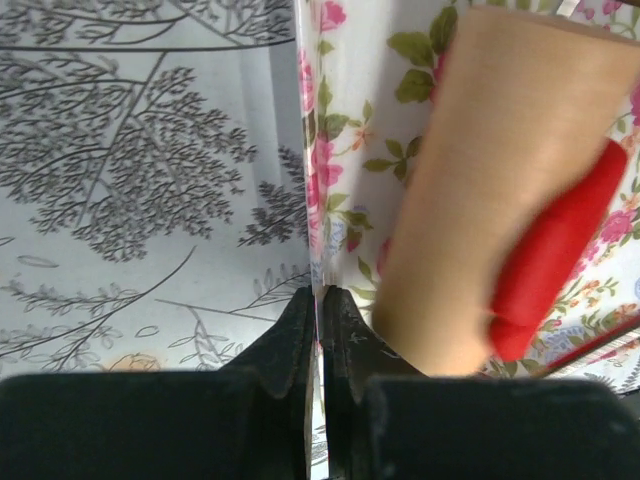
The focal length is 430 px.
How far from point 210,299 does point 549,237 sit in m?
0.10

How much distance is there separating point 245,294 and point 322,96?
0.227 feet

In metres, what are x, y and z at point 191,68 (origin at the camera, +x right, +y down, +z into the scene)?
(-0.031, -0.042, 0.106)

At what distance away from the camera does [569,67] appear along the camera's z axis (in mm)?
81

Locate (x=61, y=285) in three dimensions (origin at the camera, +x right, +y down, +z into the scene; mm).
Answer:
(-75, 13, 125)

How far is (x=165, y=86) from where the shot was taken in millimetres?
106

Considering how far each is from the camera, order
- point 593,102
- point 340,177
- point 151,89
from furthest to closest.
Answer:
1. point 340,177
2. point 151,89
3. point 593,102

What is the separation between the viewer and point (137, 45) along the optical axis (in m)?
0.10

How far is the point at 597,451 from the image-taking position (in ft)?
0.10

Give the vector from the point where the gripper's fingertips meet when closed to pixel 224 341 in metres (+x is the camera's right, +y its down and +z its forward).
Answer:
(-0.036, 0.016, 0.005)

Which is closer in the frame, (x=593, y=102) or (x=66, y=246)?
(x=593, y=102)

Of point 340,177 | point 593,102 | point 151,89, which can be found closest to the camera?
point 593,102

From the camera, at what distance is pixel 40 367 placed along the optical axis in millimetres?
137

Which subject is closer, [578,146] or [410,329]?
[578,146]

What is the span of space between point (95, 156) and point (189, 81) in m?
0.03

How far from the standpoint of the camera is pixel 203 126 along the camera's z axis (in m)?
0.11

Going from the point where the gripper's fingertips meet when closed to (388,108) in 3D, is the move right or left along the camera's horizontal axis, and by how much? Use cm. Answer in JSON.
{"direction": "right", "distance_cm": 1.8}

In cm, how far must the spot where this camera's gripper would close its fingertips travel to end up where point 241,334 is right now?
3.3

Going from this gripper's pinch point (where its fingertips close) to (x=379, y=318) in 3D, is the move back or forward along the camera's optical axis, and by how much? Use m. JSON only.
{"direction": "back", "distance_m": 0.019}

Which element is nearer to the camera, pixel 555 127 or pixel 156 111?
pixel 555 127

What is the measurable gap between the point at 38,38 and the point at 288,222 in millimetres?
76

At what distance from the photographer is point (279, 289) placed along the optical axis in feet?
0.49

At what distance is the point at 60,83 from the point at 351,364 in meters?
0.09

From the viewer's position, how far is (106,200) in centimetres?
11.6

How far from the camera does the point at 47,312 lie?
0.13 meters

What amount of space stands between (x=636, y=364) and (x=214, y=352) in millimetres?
263

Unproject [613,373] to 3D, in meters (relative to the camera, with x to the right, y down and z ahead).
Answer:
(0.182, 0.083, 0.258)
